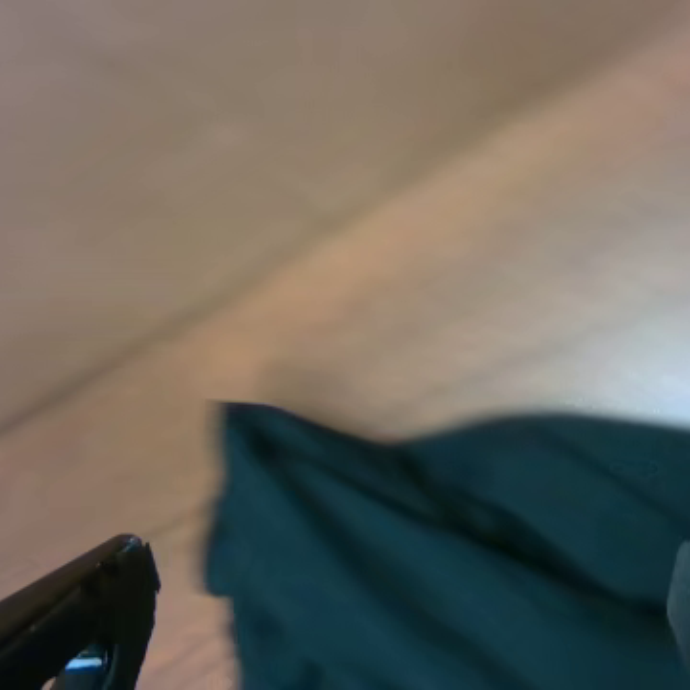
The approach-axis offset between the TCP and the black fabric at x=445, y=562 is nineteen centimetres.
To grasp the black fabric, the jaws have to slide right.
